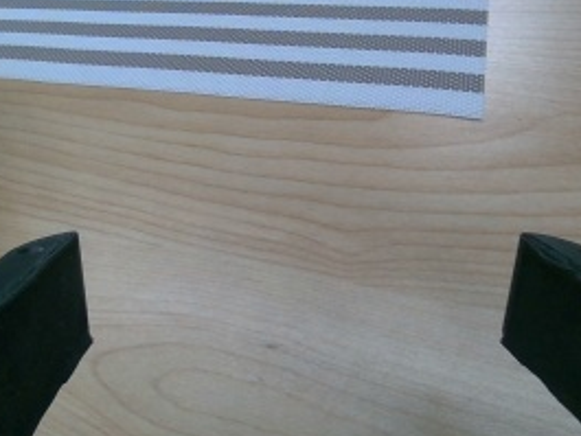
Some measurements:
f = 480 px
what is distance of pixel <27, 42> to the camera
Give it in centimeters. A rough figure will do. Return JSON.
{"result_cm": 25}
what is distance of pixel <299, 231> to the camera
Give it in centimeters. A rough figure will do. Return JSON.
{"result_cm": 16}
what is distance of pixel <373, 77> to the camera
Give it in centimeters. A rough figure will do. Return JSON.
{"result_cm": 21}
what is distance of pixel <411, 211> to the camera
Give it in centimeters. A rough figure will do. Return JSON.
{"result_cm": 17}
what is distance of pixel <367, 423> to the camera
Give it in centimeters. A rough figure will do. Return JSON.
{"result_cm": 13}
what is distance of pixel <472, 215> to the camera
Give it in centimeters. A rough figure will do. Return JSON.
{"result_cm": 16}
